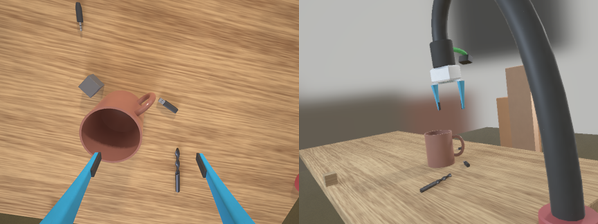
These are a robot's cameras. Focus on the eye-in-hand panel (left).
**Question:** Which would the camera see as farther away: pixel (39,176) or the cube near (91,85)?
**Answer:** Pixel (39,176).

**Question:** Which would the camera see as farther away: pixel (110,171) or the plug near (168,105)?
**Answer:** Pixel (110,171).

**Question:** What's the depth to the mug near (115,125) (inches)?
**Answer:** 13.4 in.

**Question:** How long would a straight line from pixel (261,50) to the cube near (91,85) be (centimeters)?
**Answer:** 30.9 cm.

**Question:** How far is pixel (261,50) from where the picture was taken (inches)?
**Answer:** 11.8 in.

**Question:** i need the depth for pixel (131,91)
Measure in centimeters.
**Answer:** 32.2 cm.

